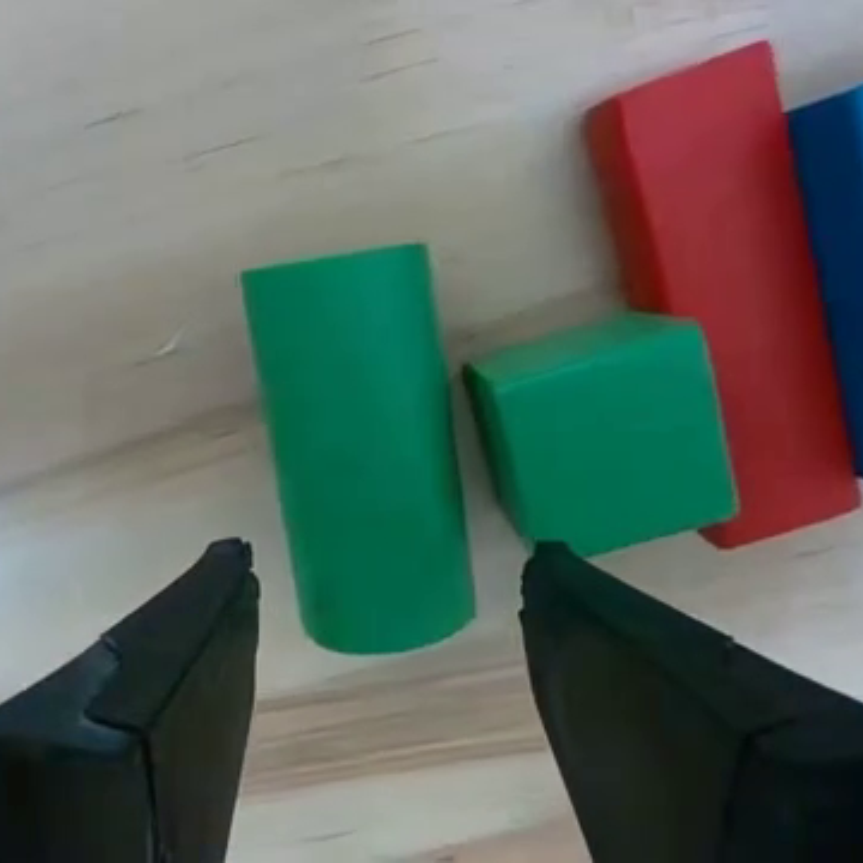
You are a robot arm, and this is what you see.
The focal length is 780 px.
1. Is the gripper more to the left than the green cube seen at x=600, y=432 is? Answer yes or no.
Yes
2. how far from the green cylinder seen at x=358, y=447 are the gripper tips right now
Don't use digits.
Two centimetres
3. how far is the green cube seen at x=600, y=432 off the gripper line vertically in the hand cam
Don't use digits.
Up two centimetres
